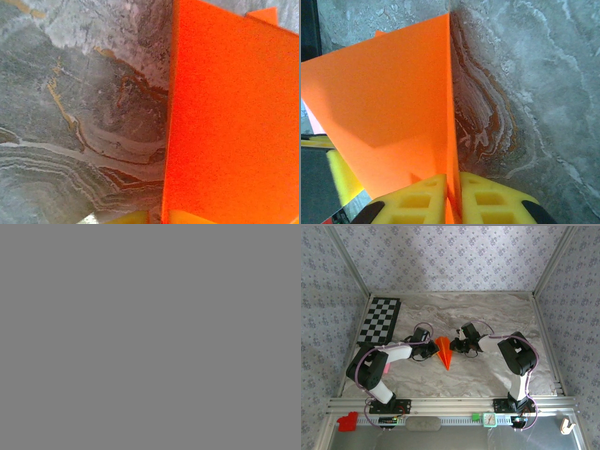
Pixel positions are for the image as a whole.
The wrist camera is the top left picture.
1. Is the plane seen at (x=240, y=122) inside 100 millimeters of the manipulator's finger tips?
yes
